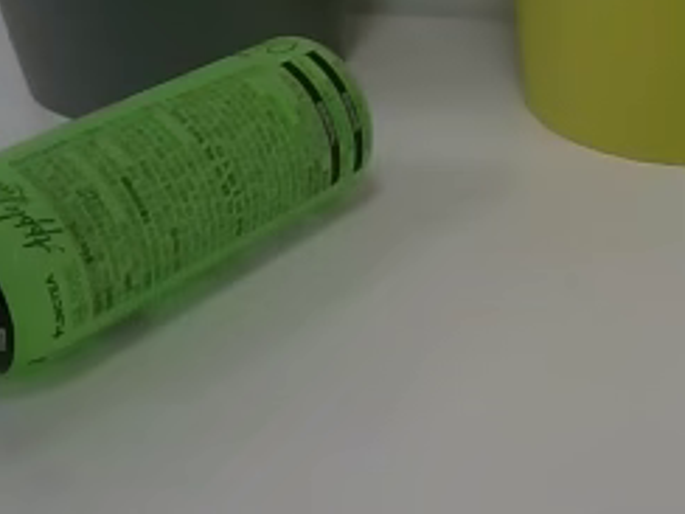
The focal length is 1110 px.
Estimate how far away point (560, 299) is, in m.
0.38
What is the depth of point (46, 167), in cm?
32.4
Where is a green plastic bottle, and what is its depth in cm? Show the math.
Pixel: (54, 242)
Edges: (46, 132), (124, 315)
Apparent span = √((124 - 46)² + (315 - 132)²) = 199 px
Real span ≈ 6.1 cm
Depth = focal length × real span / apparent span = 1110 × 6.1 / 199 = 34.0 cm
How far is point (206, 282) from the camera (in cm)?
39.1
